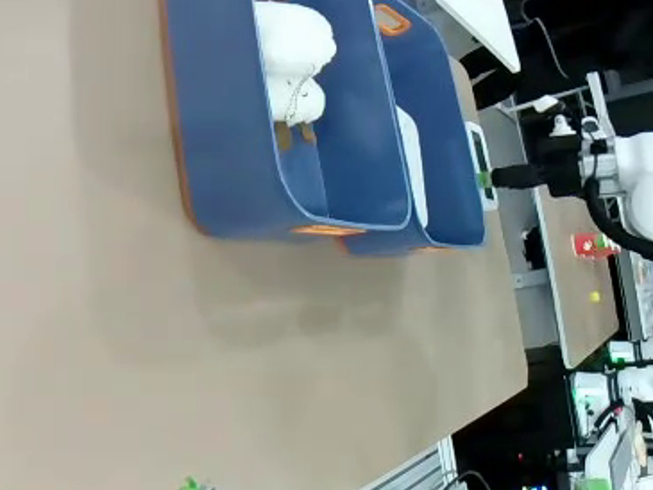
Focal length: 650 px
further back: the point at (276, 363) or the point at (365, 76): the point at (365, 76)
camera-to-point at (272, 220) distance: 17.8 in
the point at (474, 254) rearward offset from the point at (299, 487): 18.3 in
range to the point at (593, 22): 112.5 in
